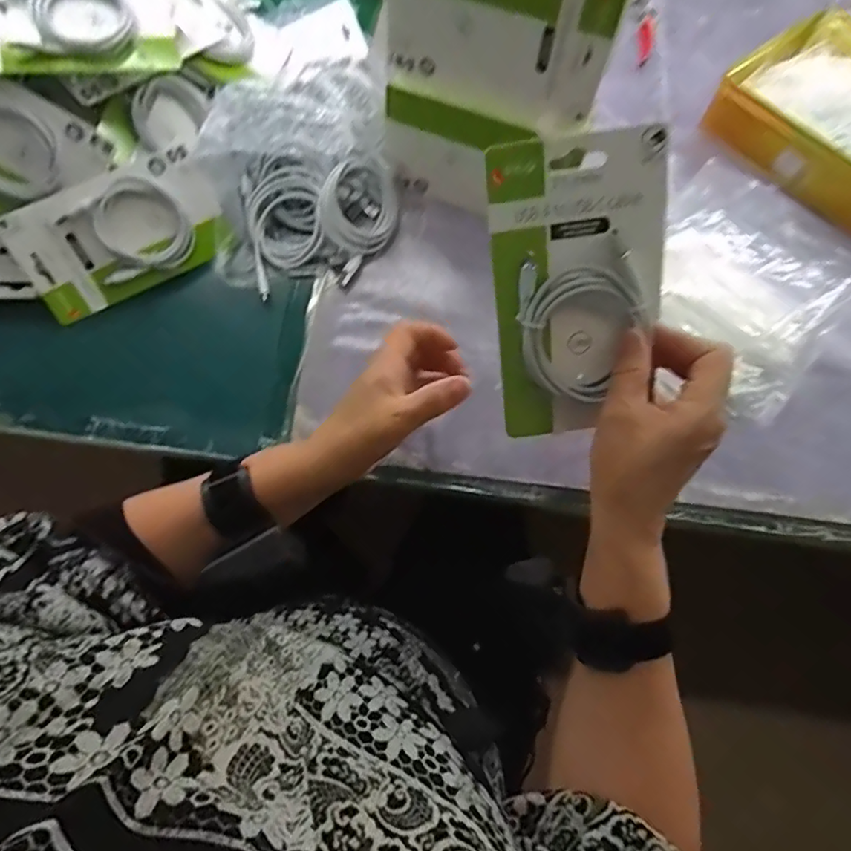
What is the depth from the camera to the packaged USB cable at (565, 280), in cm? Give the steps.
Edge pixels: (565, 135), (589, 428)
True size across the view ≈ 17.8 cm
Size in the image = sqrt((589 - 565)^2 + (428 - 135)^2) = 294 px
Focal length ≈ 540 px
Depth = focal length * true size / size in the image = 540 * 17.8 / 294 = 32.7 cm
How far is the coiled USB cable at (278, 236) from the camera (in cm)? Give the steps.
Edge pixels: (254, 164), (266, 301)
True size across the view ≈ 13.5 cm
Size in the image = sqrt((266 - 254)^2 + (301 - 164)^2) = 138 px
Depth = focal length * true size / size in the image = 540 * 13.5 / 138 = 52.8 cm
